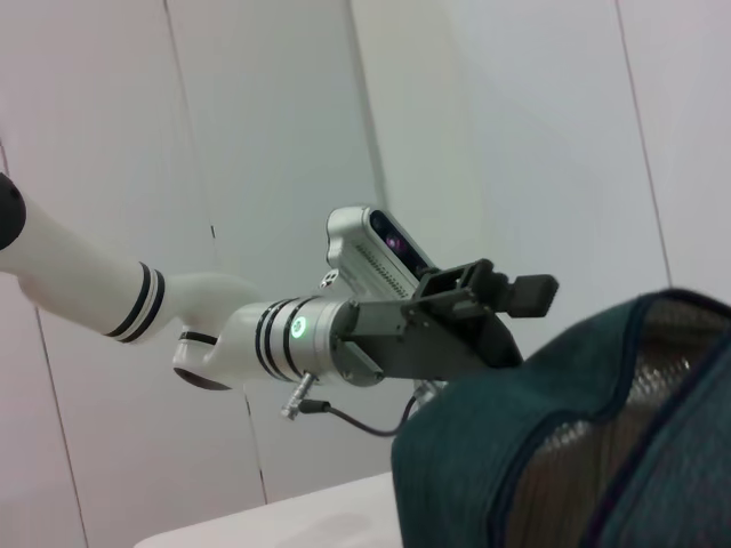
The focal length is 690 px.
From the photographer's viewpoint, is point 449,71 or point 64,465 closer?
point 449,71

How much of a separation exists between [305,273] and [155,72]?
486mm

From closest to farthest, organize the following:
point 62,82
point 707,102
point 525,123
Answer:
point 707,102 < point 525,123 < point 62,82

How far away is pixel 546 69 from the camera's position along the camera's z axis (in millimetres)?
833

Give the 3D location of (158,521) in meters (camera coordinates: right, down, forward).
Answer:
(-0.430, 0.490, 1.395)

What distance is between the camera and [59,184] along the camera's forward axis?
4.389 feet

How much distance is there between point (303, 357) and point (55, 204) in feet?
3.412

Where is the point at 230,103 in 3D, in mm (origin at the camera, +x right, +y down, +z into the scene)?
(-284, -344, 1380)

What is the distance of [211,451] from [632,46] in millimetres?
1091

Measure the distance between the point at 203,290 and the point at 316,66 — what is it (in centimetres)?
95.1

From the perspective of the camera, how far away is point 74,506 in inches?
53.78

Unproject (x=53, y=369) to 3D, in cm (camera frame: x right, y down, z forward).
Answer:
(-62.0, 18.1, 135.2)

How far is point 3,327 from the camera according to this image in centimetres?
133.3

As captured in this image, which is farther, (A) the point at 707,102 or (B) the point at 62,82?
(B) the point at 62,82

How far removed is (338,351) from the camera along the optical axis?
0.462 metres

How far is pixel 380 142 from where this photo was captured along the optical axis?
4.606 ft

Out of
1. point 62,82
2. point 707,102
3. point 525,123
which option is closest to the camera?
point 707,102

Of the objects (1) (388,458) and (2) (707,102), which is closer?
(2) (707,102)

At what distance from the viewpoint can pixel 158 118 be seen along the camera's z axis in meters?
1.359

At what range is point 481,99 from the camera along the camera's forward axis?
0.992 m

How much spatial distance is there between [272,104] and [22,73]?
465mm

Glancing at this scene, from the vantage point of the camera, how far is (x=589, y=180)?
31.22 inches

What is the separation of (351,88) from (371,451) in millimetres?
755
